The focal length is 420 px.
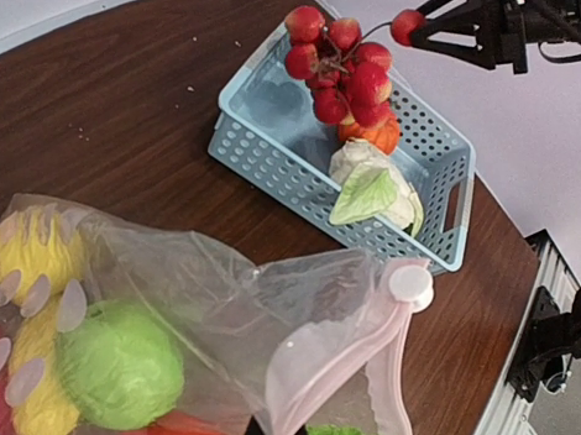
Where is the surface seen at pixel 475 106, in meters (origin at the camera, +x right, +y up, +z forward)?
(0.311, 0.184, 0.635)

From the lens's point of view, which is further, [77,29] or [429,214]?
[429,214]

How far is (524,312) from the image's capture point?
57.0cm

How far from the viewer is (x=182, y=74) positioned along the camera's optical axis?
0.452 m

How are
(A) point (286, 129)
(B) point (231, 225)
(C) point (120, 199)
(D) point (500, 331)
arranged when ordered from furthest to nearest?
(D) point (500, 331)
(A) point (286, 129)
(B) point (231, 225)
(C) point (120, 199)

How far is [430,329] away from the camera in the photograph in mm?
469

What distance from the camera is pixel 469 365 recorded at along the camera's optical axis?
476mm

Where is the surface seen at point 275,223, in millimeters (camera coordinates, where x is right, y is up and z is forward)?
(-16, -6, 430)

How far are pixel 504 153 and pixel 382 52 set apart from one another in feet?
1.306

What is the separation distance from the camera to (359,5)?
2.140 feet

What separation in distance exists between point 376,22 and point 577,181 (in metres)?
0.439

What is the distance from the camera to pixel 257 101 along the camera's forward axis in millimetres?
481

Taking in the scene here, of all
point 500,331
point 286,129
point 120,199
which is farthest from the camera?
point 500,331

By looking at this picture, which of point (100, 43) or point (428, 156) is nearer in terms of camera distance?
point (100, 43)

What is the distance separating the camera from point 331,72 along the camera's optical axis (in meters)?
0.391

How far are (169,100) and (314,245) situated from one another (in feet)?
0.732

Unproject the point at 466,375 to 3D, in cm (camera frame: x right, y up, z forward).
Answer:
(22.3, -19.8, 46.8)

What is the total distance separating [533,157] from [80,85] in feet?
2.216

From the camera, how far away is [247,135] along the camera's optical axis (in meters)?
0.367

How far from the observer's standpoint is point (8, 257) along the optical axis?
22.5 centimetres

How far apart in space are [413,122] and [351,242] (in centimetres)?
20.0

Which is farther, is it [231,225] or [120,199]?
[231,225]

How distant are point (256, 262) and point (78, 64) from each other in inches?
11.45
